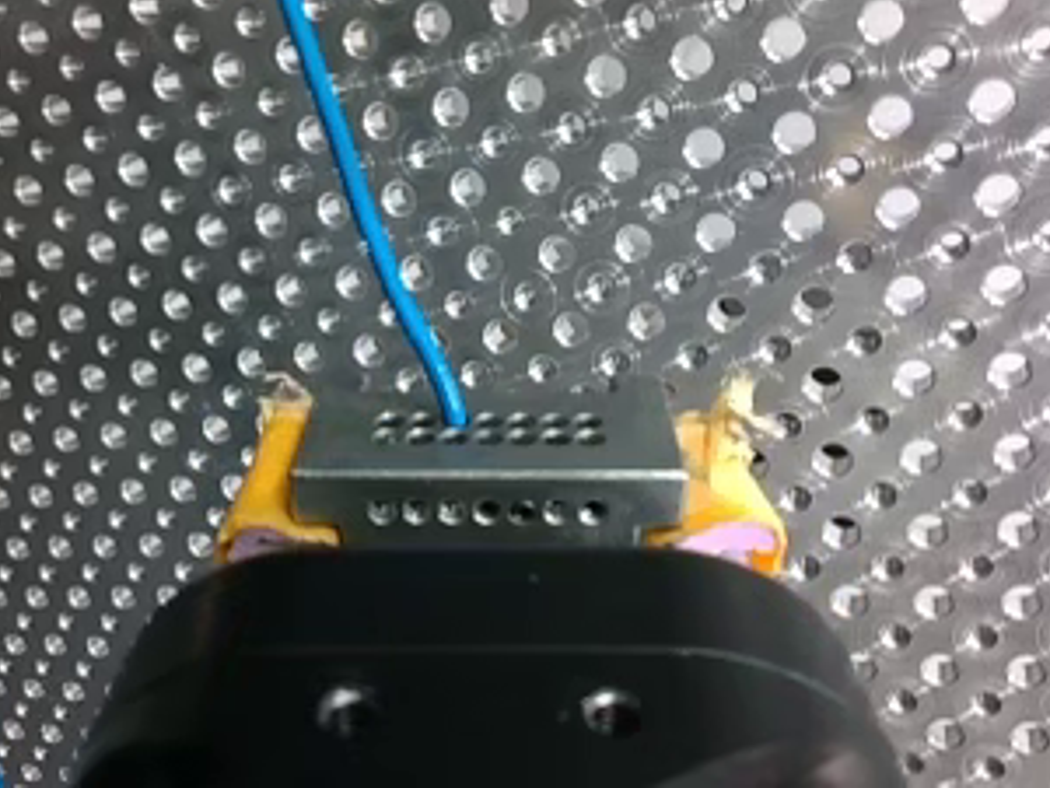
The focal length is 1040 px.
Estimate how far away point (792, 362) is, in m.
0.254
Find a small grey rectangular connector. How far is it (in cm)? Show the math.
Location: (561, 474)
Edge pixels: (299, 462), (680, 462)
Apparent size = 680 - 299 = 381 px
True size: about 4.2 cm
Depth = focal length * true size / apparent size = 1040 * 4.2 / 381 = 11.5 cm
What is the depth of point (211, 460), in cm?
33.1
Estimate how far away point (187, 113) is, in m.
0.288
